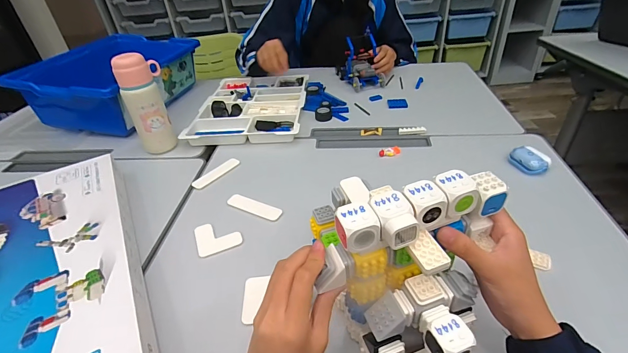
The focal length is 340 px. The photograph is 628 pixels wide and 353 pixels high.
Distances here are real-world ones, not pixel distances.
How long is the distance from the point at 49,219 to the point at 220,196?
0.850ft

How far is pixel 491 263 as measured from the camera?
299 mm

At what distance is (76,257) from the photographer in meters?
0.456

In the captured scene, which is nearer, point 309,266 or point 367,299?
point 309,266

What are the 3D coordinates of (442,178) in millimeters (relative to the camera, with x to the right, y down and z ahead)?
(115, 2, 300)

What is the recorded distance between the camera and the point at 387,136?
0.755 metres

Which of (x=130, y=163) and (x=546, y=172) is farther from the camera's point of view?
(x=130, y=163)

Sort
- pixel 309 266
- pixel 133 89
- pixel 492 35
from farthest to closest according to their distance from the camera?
pixel 492 35
pixel 133 89
pixel 309 266

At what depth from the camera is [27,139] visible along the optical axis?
2.812 ft

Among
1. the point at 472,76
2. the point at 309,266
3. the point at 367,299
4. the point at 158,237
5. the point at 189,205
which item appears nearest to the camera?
the point at 309,266

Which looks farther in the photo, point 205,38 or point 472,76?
point 205,38

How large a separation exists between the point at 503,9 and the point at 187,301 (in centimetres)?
252.9

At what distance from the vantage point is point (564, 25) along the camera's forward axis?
7.170 feet

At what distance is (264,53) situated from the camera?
0.845m

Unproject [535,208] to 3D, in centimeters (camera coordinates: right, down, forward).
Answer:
(37.0, 5.4, 56.0)

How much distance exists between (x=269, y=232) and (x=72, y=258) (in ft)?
0.883

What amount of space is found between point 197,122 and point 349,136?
36.3 cm

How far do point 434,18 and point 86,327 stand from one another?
243.5cm

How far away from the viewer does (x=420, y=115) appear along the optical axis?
2.667 ft

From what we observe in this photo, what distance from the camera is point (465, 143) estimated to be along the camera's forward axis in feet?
2.264

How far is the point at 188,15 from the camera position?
2.166 metres

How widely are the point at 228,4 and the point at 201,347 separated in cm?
220.0

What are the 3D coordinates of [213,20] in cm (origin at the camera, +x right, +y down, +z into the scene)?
(-65.5, -101.2, 217.7)
